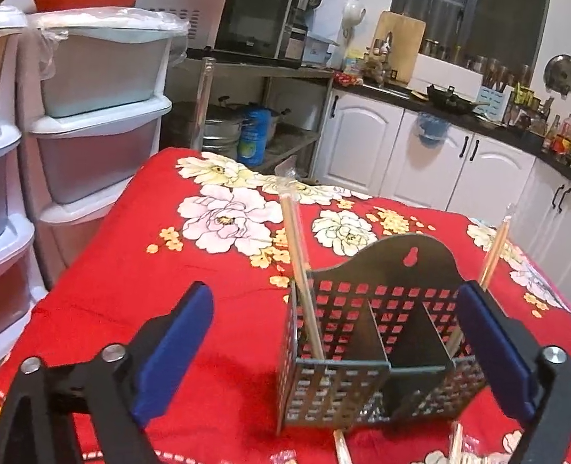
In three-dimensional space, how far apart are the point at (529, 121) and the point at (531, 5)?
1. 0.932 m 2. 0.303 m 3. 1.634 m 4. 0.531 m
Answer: 1. 0.932 m
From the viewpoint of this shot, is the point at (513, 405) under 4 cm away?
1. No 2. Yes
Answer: 1. No
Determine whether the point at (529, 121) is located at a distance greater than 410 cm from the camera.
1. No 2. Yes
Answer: 1. No
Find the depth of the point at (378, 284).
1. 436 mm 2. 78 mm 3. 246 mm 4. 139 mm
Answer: 3. 246 mm
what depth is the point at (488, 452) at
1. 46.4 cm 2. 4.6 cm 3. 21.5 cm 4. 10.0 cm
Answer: 3. 21.5 cm
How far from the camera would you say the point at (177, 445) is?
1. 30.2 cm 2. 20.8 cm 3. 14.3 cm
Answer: 2. 20.8 cm
